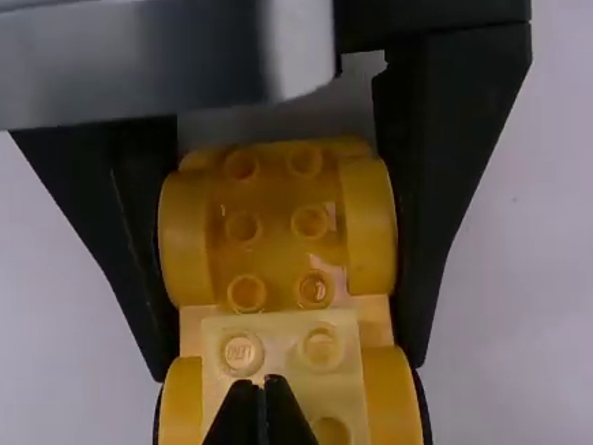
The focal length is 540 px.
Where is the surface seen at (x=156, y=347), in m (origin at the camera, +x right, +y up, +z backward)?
(-0.033, -0.029, -0.123)

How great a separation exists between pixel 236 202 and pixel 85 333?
7.1cm

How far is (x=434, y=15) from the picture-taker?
9.0 centimetres

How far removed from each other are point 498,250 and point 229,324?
0.084 meters

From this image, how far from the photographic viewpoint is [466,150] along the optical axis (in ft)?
0.326

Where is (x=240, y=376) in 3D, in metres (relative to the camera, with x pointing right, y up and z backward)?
(-0.010, -0.027, -0.095)

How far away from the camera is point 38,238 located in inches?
6.07

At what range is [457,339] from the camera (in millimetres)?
143

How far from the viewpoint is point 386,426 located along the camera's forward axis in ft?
0.325

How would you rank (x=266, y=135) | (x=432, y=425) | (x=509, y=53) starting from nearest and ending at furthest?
(x=509, y=53), (x=432, y=425), (x=266, y=135)

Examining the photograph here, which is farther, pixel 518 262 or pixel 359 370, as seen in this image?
pixel 518 262

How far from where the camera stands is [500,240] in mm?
149

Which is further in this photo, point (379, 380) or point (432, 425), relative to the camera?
point (432, 425)

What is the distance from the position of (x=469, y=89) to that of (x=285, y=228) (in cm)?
4.2

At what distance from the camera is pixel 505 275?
147mm

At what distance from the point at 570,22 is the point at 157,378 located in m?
0.157

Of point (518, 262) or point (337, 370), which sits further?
point (518, 262)

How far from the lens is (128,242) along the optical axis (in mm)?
108

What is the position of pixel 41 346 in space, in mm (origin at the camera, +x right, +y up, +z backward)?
(-72, -35, -146)

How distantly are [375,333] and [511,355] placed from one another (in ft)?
0.174

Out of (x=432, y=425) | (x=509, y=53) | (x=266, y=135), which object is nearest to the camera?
(x=509, y=53)

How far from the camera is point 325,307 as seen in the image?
0.105m
